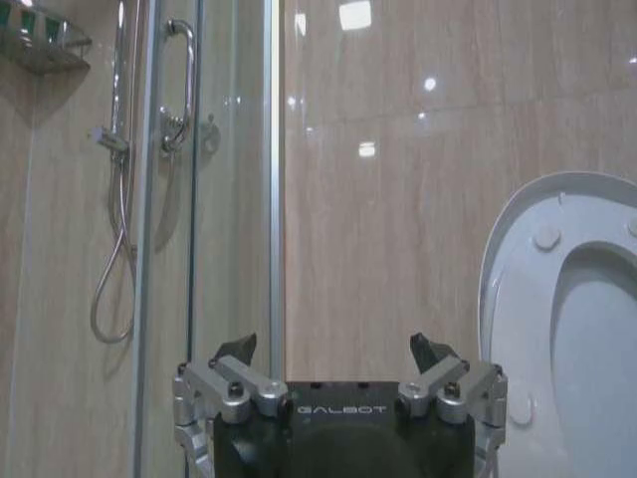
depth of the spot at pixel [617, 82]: 76.6 cm
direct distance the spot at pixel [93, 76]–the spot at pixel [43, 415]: 77.1 cm
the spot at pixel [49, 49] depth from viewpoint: 97.0 cm
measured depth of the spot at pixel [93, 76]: 99.5 cm
